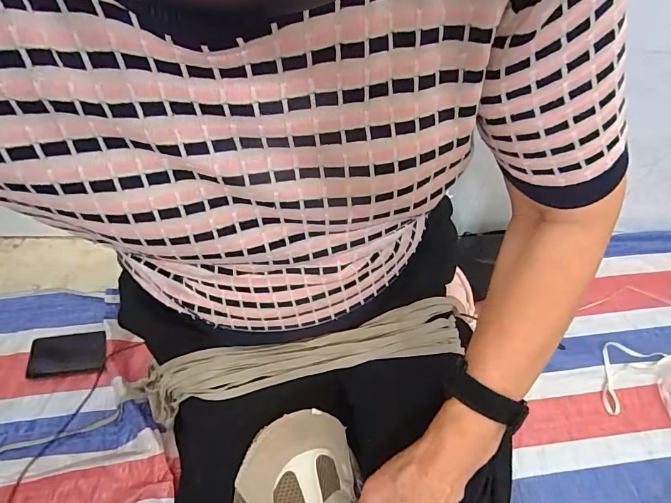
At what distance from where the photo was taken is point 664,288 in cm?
86.5

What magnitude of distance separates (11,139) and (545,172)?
0.297m

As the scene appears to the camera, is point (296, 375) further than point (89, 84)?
Yes

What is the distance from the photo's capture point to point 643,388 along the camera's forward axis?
0.753 m

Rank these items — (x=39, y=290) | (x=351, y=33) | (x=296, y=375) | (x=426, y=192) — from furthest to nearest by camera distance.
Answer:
1. (x=39, y=290)
2. (x=296, y=375)
3. (x=426, y=192)
4. (x=351, y=33)

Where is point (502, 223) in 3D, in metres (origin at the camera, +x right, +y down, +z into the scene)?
(0.339, -0.057, 0.842)

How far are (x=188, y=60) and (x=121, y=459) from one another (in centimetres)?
68.9

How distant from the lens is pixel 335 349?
1.390ft

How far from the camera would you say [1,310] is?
0.806m

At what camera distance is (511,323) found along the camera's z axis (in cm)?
31.0

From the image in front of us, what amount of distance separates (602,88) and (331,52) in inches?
6.20

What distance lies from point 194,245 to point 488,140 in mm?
201

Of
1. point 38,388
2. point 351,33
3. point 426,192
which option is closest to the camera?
point 351,33

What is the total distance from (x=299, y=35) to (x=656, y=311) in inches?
38.54

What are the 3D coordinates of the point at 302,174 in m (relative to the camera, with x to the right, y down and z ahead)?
(-0.018, -0.043, 0.235)

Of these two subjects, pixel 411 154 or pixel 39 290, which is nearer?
pixel 411 154

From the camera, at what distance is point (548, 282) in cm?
30.0

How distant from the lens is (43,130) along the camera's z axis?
0.655 ft

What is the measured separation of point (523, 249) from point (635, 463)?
62.8 cm

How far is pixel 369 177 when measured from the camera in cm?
23.6

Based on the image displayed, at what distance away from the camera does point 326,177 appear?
23.6 cm

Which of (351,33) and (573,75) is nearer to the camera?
(351,33)

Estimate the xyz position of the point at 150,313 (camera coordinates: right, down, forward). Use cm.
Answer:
(-19.5, 6.6, 44.9)
